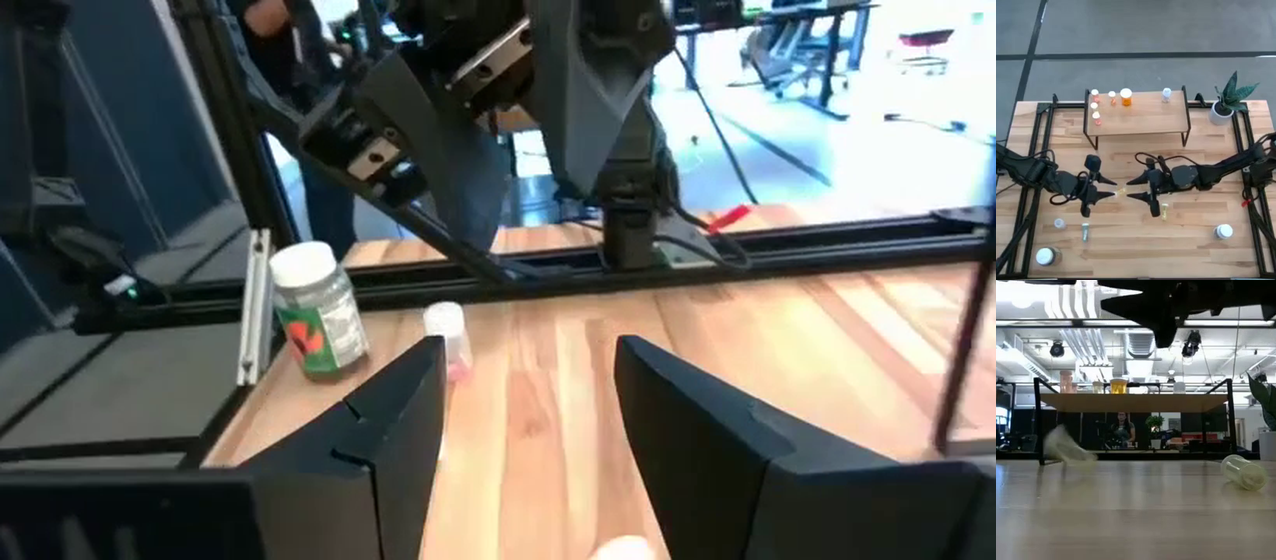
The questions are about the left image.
**Question:** Quick one: depth of the green-labelled bottle at (x=317, y=312)? Tell me briefly.
**Answer:** 41 cm.

**Question:** Test: the green-labelled bottle at (x=317, y=312) width greater than 4 cm?
**Answer:** yes

**Question:** How long is the green-labelled bottle at (x=317, y=312), as best you can tell? Tell me briefly.
**Answer:** About 11 cm, I think.

